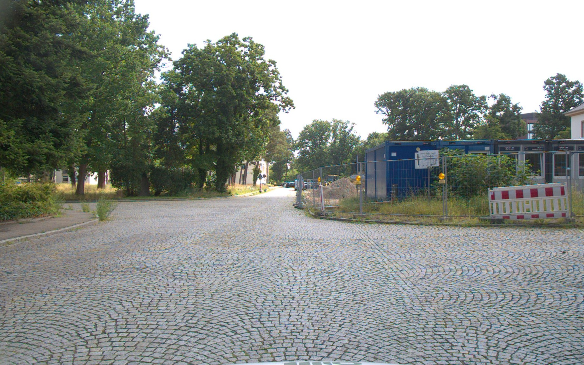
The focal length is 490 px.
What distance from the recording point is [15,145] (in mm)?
16189

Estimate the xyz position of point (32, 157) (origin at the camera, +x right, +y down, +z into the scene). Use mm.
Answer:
(-8827, -700, 16403)

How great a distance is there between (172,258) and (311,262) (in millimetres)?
2754

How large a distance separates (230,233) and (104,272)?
6187 mm

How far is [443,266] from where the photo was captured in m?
8.83

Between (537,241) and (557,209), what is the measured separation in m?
5.34

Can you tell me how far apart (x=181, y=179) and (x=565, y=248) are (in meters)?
45.9

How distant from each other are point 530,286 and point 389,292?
2116 millimetres

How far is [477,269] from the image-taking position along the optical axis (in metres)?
8.52

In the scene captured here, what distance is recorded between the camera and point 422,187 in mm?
22051

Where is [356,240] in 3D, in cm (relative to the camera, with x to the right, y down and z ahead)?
(152, 149, 1251)

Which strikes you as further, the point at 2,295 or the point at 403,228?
the point at 403,228

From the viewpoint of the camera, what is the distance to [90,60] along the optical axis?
790 inches

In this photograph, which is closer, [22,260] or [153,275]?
[153,275]

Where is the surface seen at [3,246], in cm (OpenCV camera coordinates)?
(-777, 170, 1301)

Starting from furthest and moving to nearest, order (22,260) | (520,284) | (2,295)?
(22,260)
(520,284)
(2,295)

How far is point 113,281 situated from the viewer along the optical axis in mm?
7600

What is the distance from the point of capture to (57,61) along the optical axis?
1855cm

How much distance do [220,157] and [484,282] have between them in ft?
163

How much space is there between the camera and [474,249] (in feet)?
34.5

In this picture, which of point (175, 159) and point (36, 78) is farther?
point (175, 159)

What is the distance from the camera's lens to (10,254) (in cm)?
1113

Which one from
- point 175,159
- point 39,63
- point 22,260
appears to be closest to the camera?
point 22,260
